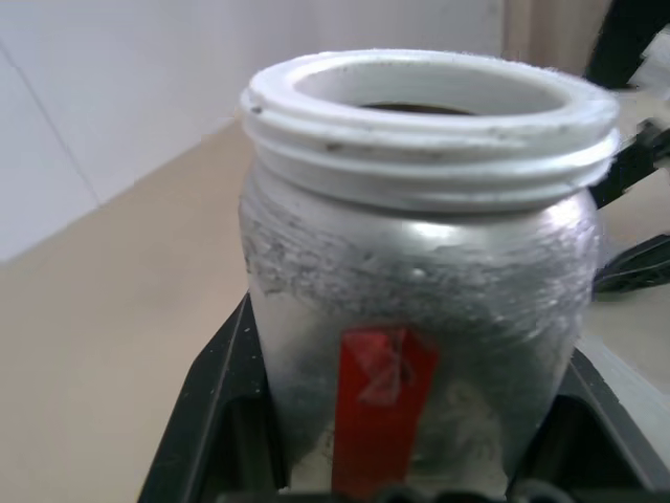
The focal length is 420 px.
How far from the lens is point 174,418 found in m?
0.057

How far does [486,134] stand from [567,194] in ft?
0.047

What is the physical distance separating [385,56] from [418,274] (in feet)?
0.118

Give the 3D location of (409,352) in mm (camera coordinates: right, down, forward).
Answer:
(10, 14, 56)

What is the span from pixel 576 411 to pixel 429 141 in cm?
4.6

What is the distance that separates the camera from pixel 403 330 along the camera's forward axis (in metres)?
0.056

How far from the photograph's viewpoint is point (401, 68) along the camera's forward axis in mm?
65

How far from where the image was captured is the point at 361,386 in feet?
0.188

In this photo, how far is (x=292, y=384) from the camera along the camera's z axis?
2.29 inches

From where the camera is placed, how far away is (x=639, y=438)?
2.26 inches

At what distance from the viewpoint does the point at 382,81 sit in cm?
6.6

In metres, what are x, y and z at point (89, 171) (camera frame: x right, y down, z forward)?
(-0.329, -0.109, 0.545)

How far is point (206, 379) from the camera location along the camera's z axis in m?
0.061

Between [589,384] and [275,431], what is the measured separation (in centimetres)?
4.9

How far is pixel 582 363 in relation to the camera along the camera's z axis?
67mm

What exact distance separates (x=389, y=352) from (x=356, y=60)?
45 mm

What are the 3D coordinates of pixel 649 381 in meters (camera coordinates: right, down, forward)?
(0.170, 0.070, 0.220)
